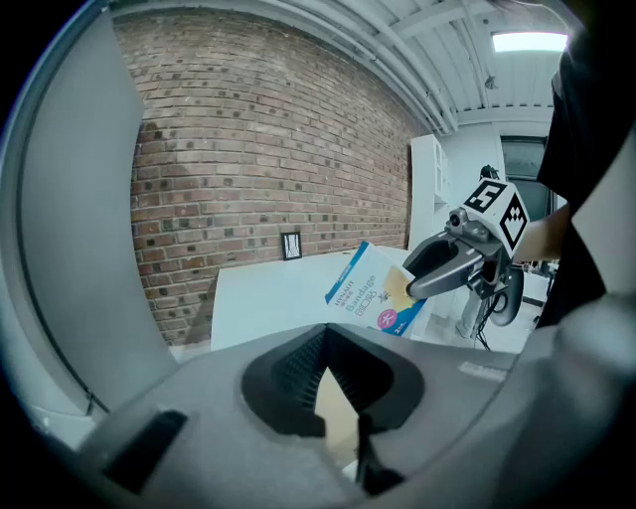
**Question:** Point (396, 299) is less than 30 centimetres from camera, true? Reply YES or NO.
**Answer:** YES

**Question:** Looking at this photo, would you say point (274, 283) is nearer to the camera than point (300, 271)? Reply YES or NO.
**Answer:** YES

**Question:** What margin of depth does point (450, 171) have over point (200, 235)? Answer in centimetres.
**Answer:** Roughly 111 centimetres

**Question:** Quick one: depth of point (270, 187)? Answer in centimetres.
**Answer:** Roughly 72 centimetres

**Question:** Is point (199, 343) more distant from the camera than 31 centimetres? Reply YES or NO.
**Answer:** YES

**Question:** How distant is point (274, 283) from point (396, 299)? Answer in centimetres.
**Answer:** Roughly 45 centimetres

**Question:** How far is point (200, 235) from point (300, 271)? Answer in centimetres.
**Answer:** Roughly 50 centimetres

